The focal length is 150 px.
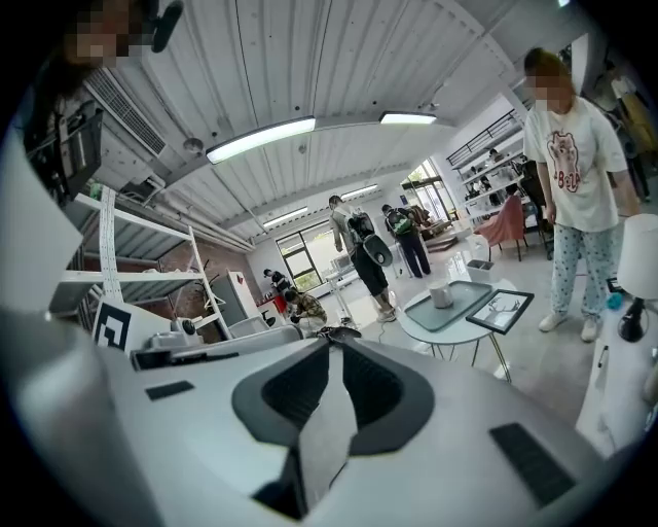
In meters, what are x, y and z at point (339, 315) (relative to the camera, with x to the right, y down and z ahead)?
(0.145, 1.112, 2.984)

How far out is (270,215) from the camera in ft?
12.871

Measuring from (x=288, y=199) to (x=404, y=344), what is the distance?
3.453 meters

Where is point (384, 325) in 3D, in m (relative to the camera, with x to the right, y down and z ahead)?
(0.681, 0.877, 1.912)

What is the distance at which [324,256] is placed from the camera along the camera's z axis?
4.624 metres

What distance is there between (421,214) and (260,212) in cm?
519.5

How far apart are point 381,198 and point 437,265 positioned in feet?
10.406

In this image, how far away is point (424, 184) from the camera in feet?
16.283

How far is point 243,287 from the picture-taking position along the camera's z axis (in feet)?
7.460

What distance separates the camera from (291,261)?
14.840 ft

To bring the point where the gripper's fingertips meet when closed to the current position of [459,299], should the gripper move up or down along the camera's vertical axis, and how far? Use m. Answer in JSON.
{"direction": "down", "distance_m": 0.108}

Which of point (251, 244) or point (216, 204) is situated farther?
point (251, 244)

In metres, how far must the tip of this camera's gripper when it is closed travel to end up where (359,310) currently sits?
2.904

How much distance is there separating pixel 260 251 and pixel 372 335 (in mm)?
3931

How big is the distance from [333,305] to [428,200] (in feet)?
16.471

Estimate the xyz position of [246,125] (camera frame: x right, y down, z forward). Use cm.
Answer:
(-98.1, -152.8, 130.3)

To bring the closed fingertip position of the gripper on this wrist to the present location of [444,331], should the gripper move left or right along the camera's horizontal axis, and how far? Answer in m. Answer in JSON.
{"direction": "right", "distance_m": 0.359}

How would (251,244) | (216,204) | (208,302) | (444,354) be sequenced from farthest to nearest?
1. (251,244)
2. (216,204)
3. (208,302)
4. (444,354)

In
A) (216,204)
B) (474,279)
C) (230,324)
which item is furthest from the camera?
(216,204)

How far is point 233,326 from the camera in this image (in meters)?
1.371

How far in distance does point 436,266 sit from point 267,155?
3.697 m

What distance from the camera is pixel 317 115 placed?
5.228ft

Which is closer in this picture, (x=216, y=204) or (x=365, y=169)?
(x=216, y=204)

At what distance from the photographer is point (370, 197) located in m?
5.017

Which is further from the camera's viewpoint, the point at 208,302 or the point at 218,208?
the point at 218,208

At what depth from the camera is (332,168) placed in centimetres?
306.3

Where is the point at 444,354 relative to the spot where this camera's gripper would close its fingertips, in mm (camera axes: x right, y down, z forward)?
(882, 690, 840)
